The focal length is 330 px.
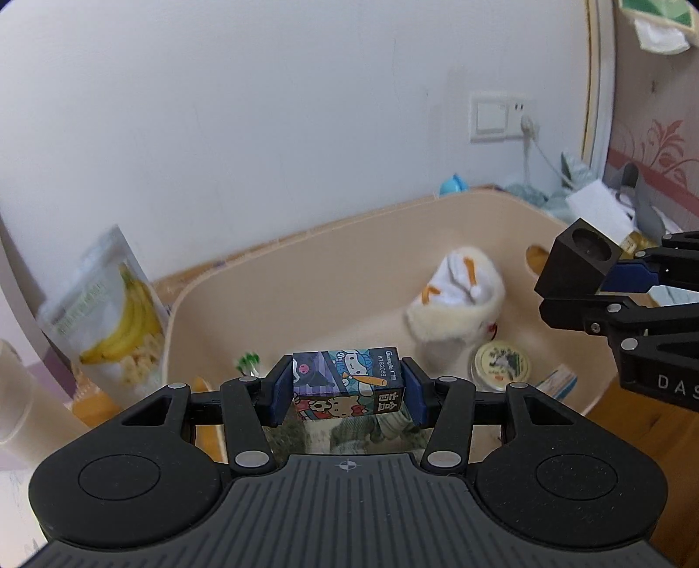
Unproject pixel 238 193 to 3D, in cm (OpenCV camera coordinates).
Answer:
(-15.3, -13.0, 42.9)

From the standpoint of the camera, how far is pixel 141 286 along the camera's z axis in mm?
283

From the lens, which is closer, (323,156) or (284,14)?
(284,14)

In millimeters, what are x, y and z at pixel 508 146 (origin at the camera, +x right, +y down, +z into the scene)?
(314, -272, 538)

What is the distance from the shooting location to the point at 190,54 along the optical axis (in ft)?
0.962

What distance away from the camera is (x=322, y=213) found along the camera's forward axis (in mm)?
494

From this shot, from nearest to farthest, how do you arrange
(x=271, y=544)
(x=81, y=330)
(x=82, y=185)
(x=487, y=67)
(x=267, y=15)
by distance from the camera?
(x=271, y=544) → (x=81, y=330) → (x=267, y=15) → (x=82, y=185) → (x=487, y=67)

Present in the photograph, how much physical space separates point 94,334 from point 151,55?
0.333 m

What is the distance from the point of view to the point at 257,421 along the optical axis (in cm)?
7.7

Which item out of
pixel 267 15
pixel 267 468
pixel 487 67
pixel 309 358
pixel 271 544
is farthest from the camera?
pixel 487 67

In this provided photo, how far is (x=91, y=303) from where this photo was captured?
0.218 meters

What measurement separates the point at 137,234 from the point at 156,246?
0.116 ft

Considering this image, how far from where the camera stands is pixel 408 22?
35.2cm

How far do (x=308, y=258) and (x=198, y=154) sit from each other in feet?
0.842

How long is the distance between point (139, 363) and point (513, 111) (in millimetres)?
690

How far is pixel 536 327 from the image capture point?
27.6cm

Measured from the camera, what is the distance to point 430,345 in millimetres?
273

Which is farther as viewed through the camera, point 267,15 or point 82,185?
point 82,185

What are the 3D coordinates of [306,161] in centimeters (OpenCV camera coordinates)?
(-5.8, -17.7, 43.7)

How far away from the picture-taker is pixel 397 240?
0.914 ft

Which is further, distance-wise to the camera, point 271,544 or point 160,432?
point 160,432

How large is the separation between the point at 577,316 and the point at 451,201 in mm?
175

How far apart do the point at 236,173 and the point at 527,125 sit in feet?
1.750
